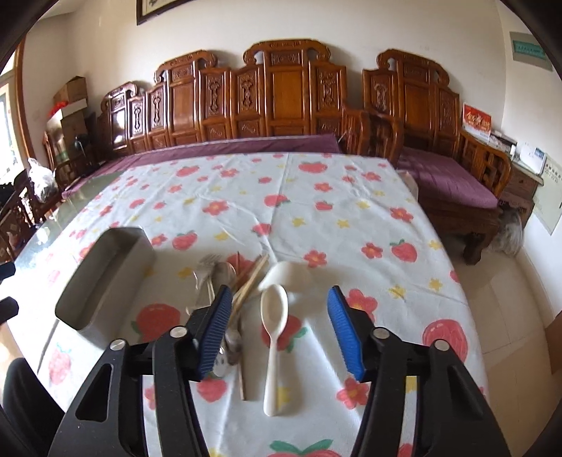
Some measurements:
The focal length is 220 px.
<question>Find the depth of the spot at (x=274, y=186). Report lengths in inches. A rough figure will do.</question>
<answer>19</answer>
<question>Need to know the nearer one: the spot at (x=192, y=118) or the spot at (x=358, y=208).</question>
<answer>spot at (x=358, y=208)</answer>
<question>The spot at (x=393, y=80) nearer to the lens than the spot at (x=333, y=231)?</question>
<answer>No.</answer>
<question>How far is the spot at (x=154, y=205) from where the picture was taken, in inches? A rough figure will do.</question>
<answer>19</answer>
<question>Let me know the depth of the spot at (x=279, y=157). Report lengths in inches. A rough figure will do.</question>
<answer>25</answer>
